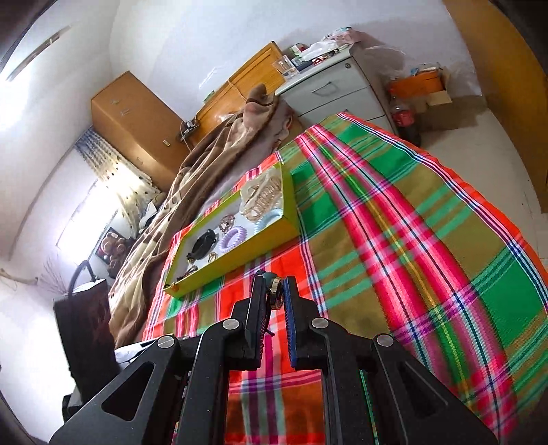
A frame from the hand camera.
the surface at (132, 339) camera depth - 51.8 centimetres
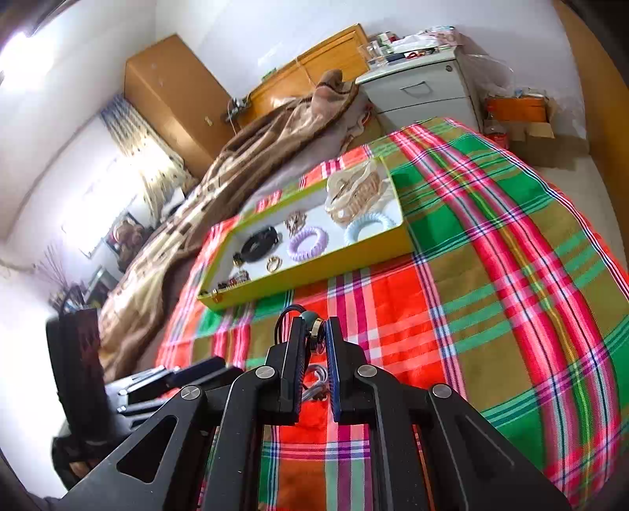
the surface at (344, 198) camera depth - 25.3 centimetres
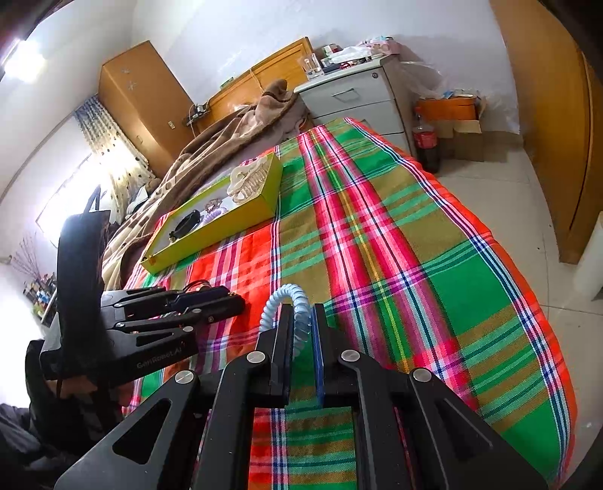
the surface at (401, 115) camera depth - 73.8 centimetres
